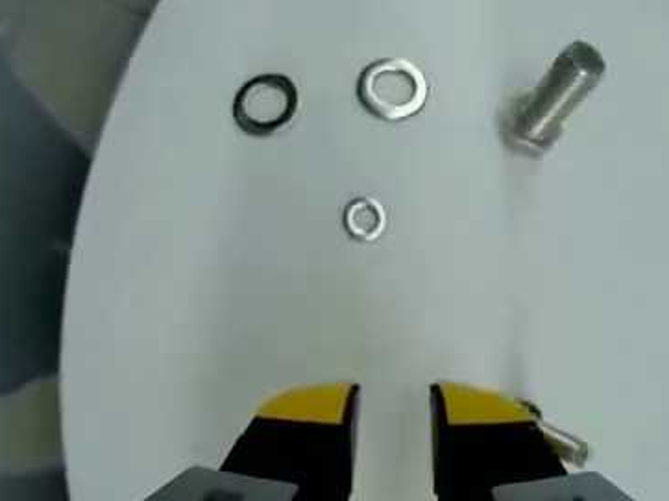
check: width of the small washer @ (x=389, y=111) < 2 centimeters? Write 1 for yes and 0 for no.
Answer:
0
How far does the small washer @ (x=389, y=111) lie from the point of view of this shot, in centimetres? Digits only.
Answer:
18.9
